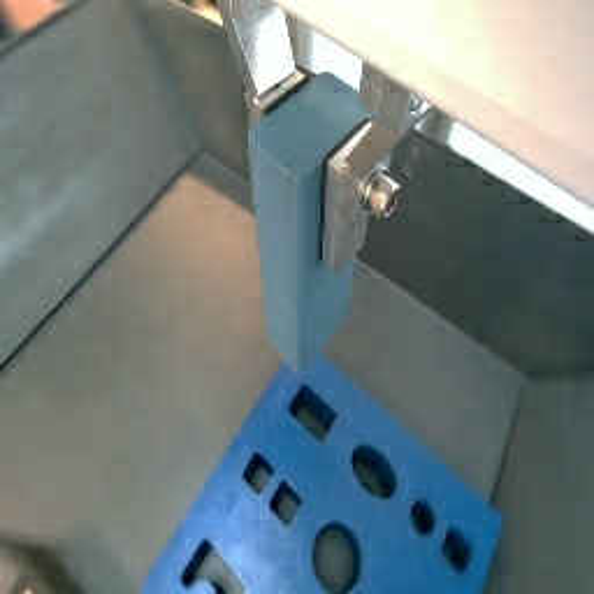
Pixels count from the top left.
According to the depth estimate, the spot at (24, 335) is 44.3 centimetres from the camera.
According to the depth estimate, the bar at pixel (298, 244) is 13.2 centimetres from the camera.
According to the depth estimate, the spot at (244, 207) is 53.7 centimetres from the camera.
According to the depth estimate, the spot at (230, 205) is 53.8 centimetres from the camera.
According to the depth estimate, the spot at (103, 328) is 45.6 centimetres from the camera.
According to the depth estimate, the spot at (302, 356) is 18.2 centimetres from the camera.
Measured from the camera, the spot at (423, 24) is 6.9 centimetres away.
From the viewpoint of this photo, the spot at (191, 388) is 42.5 centimetres away.
